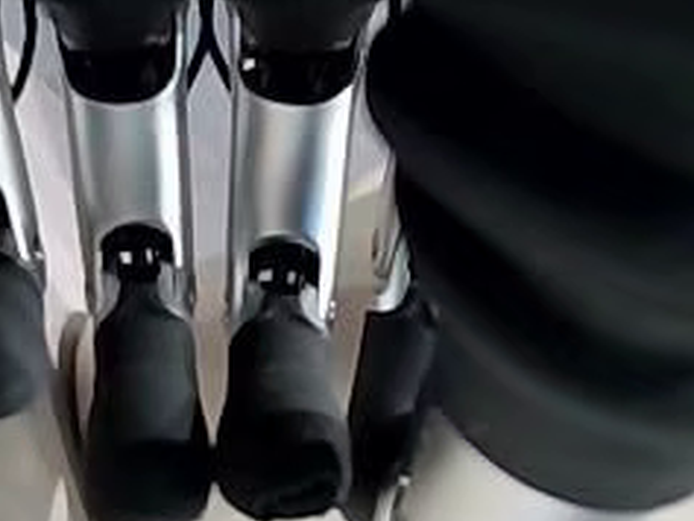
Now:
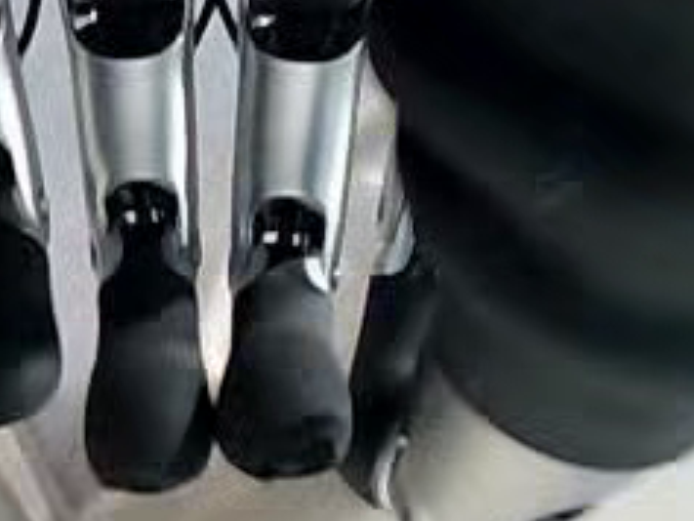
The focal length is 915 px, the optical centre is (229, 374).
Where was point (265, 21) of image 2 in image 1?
on the gripper
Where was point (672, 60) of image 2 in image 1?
on the gripper
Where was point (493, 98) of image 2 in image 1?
on the gripper
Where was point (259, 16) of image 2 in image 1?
on the gripper
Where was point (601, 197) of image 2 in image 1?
on the gripper
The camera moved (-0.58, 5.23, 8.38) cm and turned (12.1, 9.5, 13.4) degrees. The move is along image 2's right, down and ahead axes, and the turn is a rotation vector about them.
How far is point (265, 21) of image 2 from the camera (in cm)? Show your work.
Same point in image 1: it moves with the camera, so can't triangulate
Estimated depth ~ 11.7 cm
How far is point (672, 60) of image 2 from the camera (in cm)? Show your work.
Same point in image 1: it moves with the camera, so can't triangulate
Estimated depth ~ 5.1 cm
